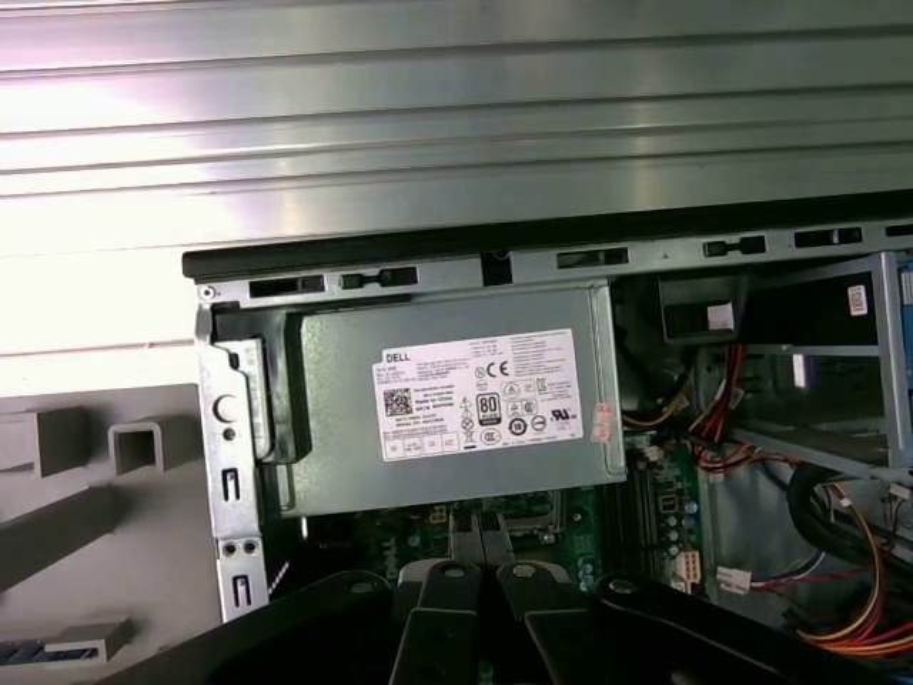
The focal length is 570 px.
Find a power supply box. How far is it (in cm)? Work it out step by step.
Location: (457, 400)
Edges: (307, 412), (614, 380)
Span in the image = √((614 − 307)² + (412 − 380)²) = 309 px
True span ≈ 11.9 cm
Distance from the camera = focal length × true span / span in the image = 570 × 11.9 / 309 = 22.0 cm
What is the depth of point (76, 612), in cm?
36.1
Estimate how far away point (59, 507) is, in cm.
31.4
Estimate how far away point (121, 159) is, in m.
0.366
